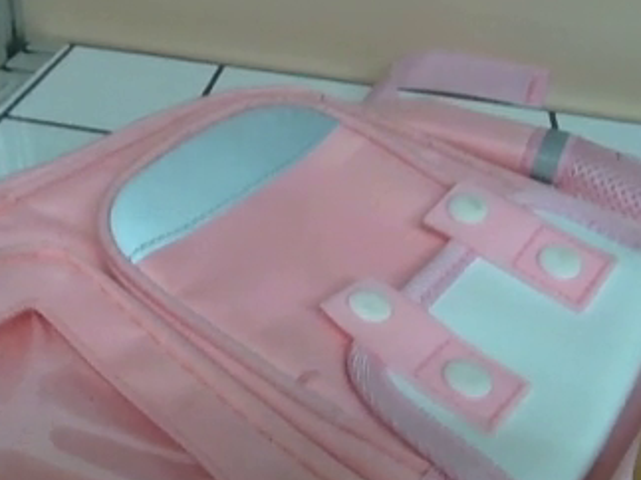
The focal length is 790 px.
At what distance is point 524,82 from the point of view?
1.614 ft

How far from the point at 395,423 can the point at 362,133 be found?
0.132 metres

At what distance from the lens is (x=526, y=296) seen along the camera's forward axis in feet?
0.804

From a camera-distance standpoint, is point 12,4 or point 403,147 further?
point 12,4

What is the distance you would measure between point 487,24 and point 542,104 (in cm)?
6.1

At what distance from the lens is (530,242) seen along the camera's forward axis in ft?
0.848

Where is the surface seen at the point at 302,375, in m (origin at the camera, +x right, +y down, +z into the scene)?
(-0.005, 0.036, 0.215)

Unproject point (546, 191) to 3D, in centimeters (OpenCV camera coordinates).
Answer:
(7.7, -1.7, 27.9)

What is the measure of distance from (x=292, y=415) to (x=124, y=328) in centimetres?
5.4

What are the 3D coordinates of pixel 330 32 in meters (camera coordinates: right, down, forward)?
(0.006, -0.132, 0.494)

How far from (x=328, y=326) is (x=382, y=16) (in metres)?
0.306

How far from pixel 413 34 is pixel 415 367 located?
0.316m

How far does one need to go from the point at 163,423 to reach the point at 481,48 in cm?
35.8

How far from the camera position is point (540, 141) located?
1.103 feet

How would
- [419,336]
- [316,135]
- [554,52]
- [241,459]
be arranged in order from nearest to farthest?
1. [241,459]
2. [419,336]
3. [316,135]
4. [554,52]

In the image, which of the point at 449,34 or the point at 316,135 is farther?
the point at 449,34

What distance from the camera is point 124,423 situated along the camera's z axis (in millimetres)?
206

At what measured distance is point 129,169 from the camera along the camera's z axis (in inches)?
10.46

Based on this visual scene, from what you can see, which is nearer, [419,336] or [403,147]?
[419,336]

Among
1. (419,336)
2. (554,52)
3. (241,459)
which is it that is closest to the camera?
(241,459)

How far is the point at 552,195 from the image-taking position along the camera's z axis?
0.276 meters

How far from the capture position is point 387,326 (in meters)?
0.230

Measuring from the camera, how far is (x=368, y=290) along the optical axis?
240 mm
